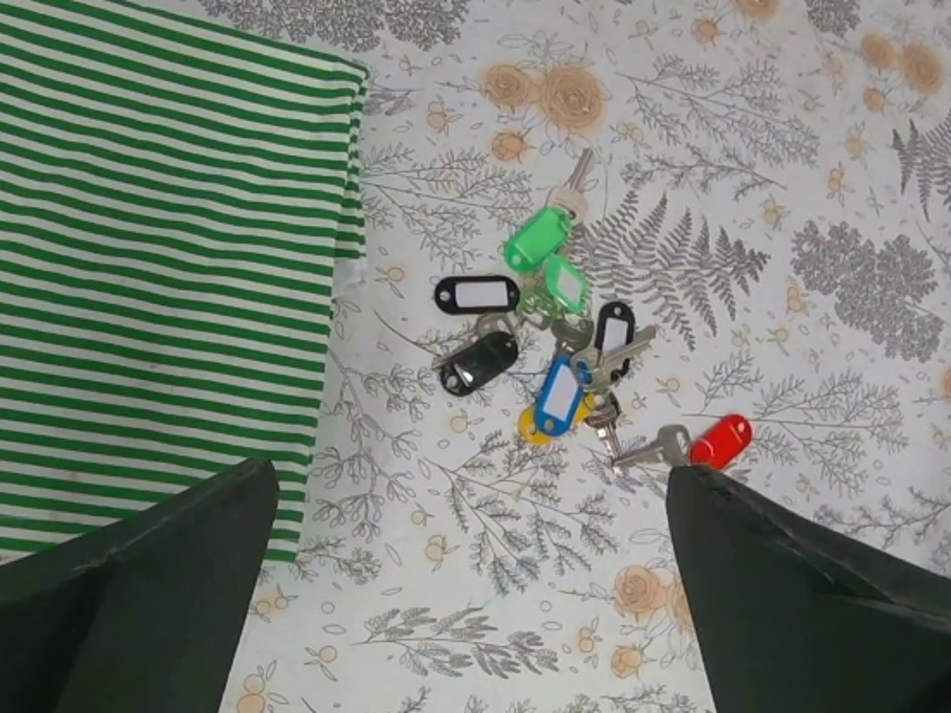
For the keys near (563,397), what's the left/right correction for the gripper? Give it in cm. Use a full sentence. The left/right displacement of the keys near (563,397) relative to the tool tip is 4.8cm to the right.
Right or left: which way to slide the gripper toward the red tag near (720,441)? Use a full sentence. The red tag near (720,441) lies to the gripper's right.
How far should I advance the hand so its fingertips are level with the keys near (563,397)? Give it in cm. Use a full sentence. The approach-axis offset between the TCP and the keys near (563,397) is 16.1cm.
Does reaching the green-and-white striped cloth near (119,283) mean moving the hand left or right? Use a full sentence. In this image, the green-and-white striped cloth near (119,283) sits on the gripper's left.
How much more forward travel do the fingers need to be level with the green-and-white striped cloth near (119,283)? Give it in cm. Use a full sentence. The approach depth from the fingertips to the green-and-white striped cloth near (119,283) is about 16.9cm.
